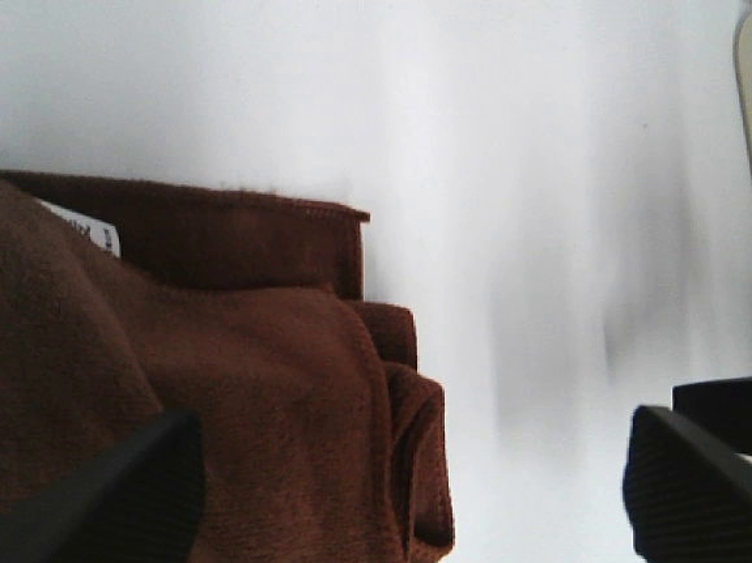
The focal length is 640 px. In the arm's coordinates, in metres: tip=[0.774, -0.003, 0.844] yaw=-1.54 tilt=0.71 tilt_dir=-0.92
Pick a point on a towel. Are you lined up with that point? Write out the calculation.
Towel: pixel (236, 393)
Spot straight below the gripper: (277, 408)
Error right in the image ≈ -0.011 m
Error up in the image ≈ 0.004 m
Image right, in the arm's axes = (cos(yaw), sin(yaw)) = (cos(-1.54), sin(-1.54)) = (0.031, -1.000)
Image up, in the arm's axes = (-sin(yaw), cos(yaw)) = (1.000, 0.031)
Move = error right × image right + error up × image up = -0.011 × (0.031, -1.000) + 0.004 × (1.000, 0.031) = (0.004, 0.011) m
Target = tip + move = (0.774, -0.003) + (0.004, 0.011) = (0.778, 0.008) m
Distance to move = √(0.004² + 0.011²) = 0.012 m
Lined up (within 0.02 m)? 0.012 < 0.02, so yes
